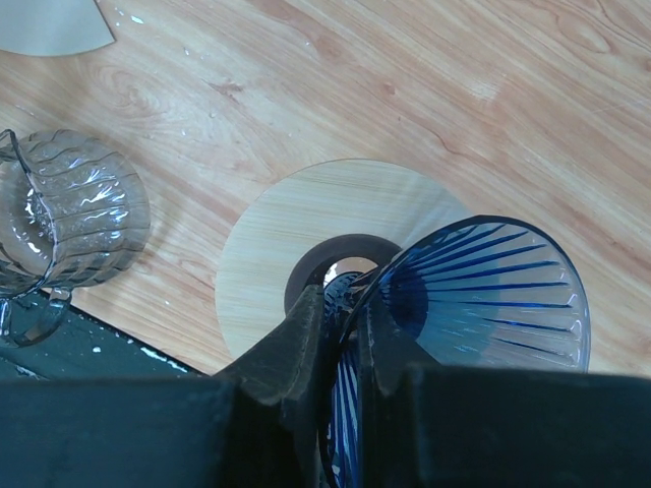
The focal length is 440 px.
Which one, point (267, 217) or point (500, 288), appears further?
point (267, 217)

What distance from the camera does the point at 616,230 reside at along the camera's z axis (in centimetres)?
32.2

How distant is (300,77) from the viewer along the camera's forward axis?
30.2 centimetres

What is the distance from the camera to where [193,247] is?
13.03 inches

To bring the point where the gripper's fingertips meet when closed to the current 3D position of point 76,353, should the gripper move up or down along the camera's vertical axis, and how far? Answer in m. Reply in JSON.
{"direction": "down", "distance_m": 0.069}

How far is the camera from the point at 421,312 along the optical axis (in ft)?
0.530

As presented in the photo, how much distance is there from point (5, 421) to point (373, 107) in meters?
0.299

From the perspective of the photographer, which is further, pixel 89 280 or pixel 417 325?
pixel 89 280

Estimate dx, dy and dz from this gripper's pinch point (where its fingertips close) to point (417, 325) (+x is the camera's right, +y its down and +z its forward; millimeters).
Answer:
(36, 13, 13)

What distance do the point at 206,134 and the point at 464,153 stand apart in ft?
0.606

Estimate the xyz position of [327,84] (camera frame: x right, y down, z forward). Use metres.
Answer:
(0.001, -0.111, 0.302)

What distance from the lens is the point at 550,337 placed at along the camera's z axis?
15.3 centimetres

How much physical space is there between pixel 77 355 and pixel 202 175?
177 mm

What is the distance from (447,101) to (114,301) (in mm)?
291

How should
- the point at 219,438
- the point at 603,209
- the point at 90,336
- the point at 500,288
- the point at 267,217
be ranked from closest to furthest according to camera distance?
the point at 219,438 → the point at 500,288 → the point at 267,217 → the point at 603,209 → the point at 90,336

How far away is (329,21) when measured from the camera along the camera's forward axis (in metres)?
0.293

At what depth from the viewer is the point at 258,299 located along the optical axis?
184 millimetres

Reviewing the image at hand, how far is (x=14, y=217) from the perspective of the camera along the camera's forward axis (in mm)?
309

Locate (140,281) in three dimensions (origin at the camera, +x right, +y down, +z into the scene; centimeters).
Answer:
(-14.1, 2.8, 33.8)

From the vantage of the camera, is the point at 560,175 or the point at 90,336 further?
the point at 90,336

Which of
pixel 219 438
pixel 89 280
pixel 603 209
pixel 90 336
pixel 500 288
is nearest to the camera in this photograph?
pixel 219 438

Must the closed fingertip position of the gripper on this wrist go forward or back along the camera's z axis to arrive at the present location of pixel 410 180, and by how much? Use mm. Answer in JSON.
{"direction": "forward", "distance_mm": 20}

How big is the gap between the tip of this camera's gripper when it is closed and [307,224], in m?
0.037

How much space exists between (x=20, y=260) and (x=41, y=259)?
14 mm

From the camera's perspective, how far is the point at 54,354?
0.348m

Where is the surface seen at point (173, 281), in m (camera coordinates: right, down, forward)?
(-0.116, 0.028, 0.337)

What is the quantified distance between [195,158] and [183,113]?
3.2 centimetres
